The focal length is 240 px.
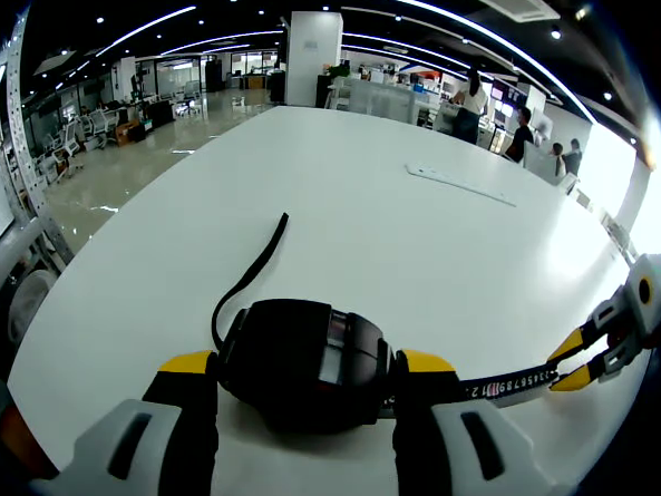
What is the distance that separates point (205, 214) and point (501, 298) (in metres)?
0.368

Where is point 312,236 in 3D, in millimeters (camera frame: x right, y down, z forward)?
(-19, -12, 253)

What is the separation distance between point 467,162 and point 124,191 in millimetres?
2695

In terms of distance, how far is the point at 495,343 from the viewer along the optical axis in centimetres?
17.3

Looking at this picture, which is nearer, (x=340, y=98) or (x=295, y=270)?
(x=295, y=270)

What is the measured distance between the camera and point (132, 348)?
5.00 inches

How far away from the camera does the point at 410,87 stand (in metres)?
3.736

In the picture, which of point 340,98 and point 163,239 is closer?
point 163,239

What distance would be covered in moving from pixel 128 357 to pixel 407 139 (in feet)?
2.574

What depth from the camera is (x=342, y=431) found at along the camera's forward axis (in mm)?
118

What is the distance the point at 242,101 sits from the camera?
14.383 ft

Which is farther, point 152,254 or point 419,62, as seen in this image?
point 419,62

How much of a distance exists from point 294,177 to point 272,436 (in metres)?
0.332

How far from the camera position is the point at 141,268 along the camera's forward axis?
18.6 cm

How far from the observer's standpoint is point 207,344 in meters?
0.149

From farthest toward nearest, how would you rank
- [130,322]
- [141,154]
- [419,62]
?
[419,62] > [141,154] > [130,322]

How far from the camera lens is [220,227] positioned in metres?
0.246

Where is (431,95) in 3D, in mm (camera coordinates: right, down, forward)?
(1910, -2789, 3395)

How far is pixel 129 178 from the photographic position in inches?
71.70

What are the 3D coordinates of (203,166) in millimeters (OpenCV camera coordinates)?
(-226, -147, 362)

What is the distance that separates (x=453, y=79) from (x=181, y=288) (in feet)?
22.032

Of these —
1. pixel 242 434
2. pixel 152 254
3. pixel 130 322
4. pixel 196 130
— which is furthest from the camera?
pixel 196 130

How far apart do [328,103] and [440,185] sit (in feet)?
9.758
